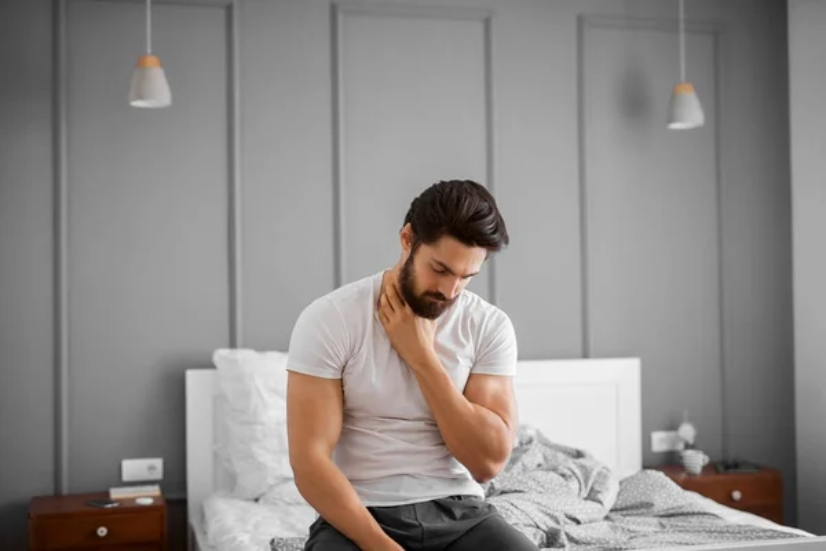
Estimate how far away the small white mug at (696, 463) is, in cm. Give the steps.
Opposite edges: (681, 460), (709, 460)
True size ≈ 11.6 cm
Size in the image = 709 - 681 = 28 px
Focal length ≈ 990 px
Distance from the camera = focal length × true size / size in the image = 990 × 11.6 / 28 = 410.1 cm
